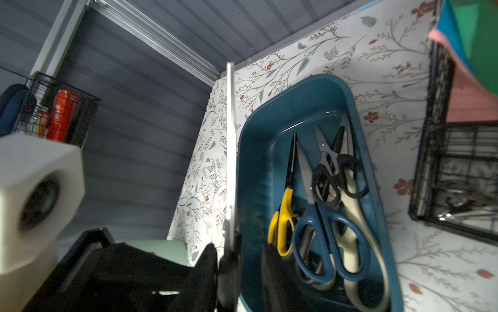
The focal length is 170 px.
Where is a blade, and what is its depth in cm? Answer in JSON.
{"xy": [306, 173], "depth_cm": 23.9}
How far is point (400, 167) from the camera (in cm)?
17.3
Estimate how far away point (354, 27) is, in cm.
25.4
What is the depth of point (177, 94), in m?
0.569
